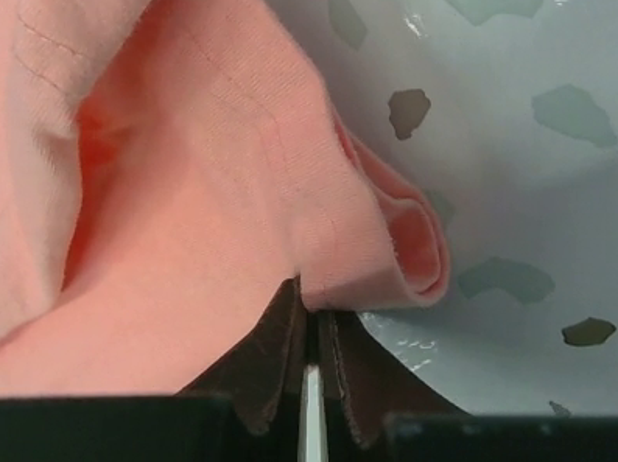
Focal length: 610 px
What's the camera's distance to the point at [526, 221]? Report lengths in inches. Around 4.8 inches.
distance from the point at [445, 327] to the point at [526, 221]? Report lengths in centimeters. The distance is about 3.3 centimeters.
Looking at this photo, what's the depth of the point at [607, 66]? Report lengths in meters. I'd say 0.104 meters.
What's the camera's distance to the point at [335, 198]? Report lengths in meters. 0.124 meters.
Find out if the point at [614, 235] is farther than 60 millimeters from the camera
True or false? true
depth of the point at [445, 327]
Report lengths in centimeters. The camera is 14.0 centimeters from the point at [445, 327].
